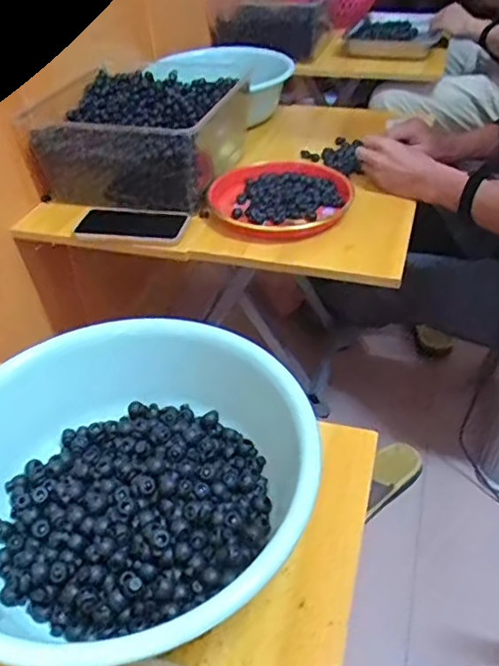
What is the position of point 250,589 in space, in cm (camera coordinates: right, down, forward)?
(0.1, 16.4, 37.7)

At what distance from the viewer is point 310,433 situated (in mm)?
451

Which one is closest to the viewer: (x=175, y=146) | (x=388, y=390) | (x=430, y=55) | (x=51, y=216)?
(x=175, y=146)

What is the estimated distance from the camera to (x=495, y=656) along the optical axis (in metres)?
0.891

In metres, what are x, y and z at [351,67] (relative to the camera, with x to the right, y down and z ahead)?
(0.242, -0.630, 1.379)

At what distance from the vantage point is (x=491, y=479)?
43.76 inches

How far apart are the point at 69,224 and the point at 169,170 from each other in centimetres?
17.4

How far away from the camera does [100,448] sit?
0.544 m

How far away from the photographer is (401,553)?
101.6cm

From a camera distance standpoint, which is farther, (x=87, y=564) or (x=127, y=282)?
(x=127, y=282)

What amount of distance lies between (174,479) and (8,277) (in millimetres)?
572

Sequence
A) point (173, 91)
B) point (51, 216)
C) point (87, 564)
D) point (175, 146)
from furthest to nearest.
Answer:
point (173, 91) → point (51, 216) → point (175, 146) → point (87, 564)

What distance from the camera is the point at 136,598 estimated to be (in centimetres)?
43.2

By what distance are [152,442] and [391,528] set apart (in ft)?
2.205

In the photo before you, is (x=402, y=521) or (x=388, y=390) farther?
(x=388, y=390)

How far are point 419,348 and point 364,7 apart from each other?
93.1 cm

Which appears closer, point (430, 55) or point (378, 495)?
point (378, 495)

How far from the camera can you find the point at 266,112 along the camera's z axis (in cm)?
115.3

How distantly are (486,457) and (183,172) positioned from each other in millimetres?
761

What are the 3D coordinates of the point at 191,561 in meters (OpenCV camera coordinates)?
(-0.044, 0.172, 0.442)

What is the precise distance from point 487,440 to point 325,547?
716mm

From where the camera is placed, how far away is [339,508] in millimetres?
507

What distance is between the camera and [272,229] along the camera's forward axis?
0.831 meters
